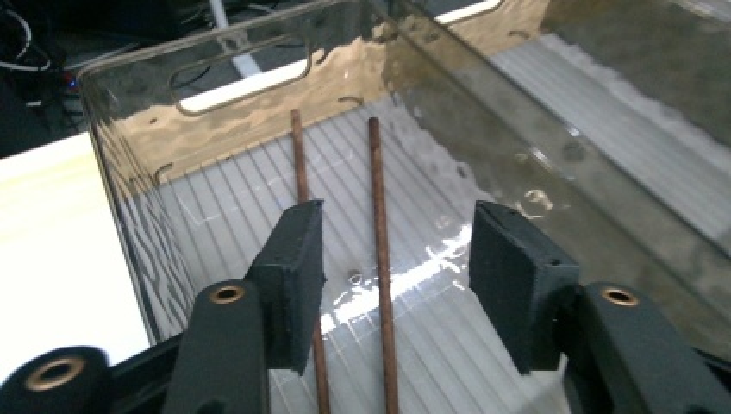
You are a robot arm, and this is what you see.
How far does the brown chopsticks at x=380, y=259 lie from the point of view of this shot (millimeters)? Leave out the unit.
203

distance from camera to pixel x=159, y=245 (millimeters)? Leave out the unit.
165

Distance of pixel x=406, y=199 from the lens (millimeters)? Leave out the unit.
227

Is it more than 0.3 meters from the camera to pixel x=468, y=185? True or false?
false

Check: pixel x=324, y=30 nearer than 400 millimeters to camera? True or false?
true

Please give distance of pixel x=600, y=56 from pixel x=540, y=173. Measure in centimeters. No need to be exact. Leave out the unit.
20

